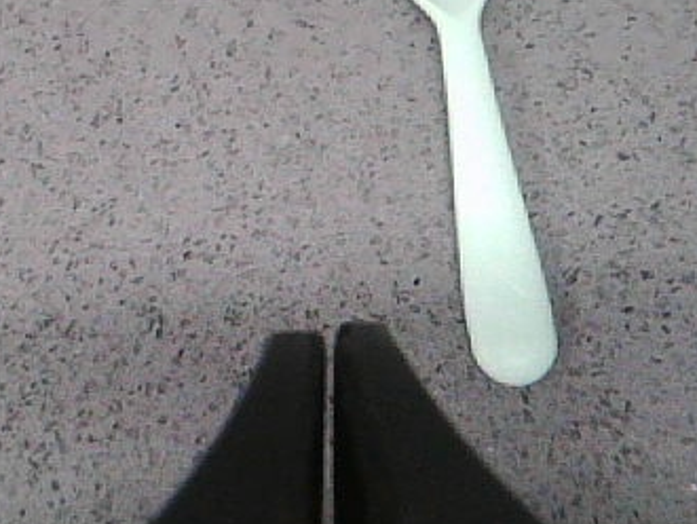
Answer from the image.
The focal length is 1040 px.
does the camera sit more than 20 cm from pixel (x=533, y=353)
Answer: yes
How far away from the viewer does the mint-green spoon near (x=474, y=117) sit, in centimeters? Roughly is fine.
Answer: 30 cm
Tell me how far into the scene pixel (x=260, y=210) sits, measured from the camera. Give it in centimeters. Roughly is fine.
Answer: 31 cm
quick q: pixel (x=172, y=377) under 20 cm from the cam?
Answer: no
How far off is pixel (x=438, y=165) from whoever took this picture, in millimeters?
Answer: 308 mm
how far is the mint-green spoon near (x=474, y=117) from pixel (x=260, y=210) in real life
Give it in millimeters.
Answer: 67 mm
